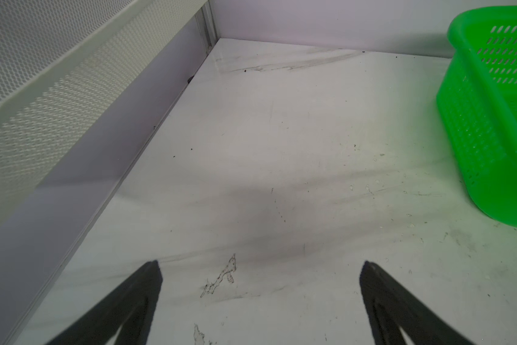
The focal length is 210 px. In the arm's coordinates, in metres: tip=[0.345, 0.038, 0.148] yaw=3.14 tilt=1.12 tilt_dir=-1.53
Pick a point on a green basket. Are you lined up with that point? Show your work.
Green basket: at (505, 44)
Where the gripper would land, going straight down: (271, 304)
Gap right in the picture: about 0.319 m
Gap up in the picture: about 0.254 m
Picture right, in the arm's axes = (cos(yaw), sin(yaw)) = (cos(3.14), sin(3.14)) = (-1.000, 0.002)
Picture up, in the arm's axes = (-sin(yaw), cos(yaw)) = (-0.002, -1.000)
Move = gap right * picture right + gap up * picture up = 0.319 * (-1.000, 0.002) + 0.254 * (-0.002, -1.000) = (-0.320, -0.253) m
Goal = tip + move = (0.345, 0.038) + (-0.320, -0.253) = (0.025, -0.215) m
Distance to move = sqrt((-0.320)^2 + (-0.253)^2) = 0.408 m
Lined up (within 0.02 m)? 0.408 >= 0.02, so no
